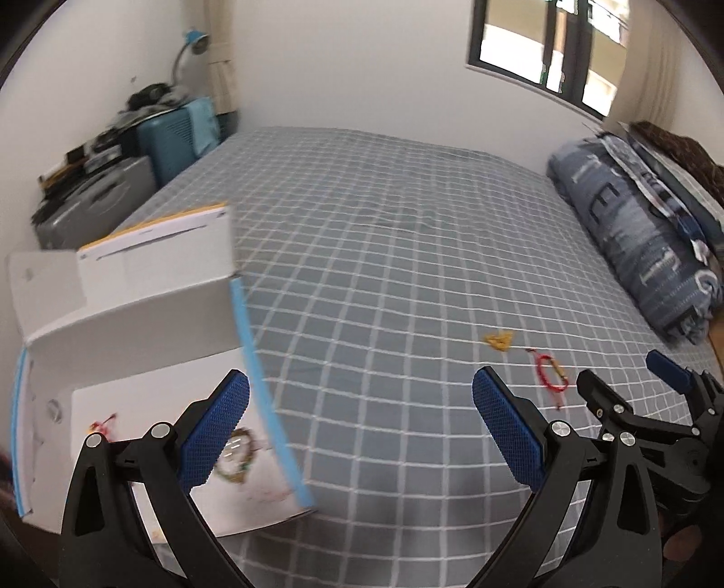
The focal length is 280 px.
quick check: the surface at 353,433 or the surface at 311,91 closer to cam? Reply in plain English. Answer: The surface at 353,433 is nearer.
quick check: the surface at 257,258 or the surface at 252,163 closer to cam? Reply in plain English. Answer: The surface at 257,258 is nearer.
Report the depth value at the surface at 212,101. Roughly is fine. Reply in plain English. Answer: That's 81 cm.
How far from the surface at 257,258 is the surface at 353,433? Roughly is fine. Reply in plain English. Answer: I get 35 cm.
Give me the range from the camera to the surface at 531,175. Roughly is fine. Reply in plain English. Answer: Depth: 92 cm.
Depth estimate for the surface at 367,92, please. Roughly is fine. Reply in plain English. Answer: Close to 88 cm.
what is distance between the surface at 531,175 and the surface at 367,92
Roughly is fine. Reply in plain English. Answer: Around 75 cm.
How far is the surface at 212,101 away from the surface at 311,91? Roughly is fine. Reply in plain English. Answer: Around 42 cm, point to point.
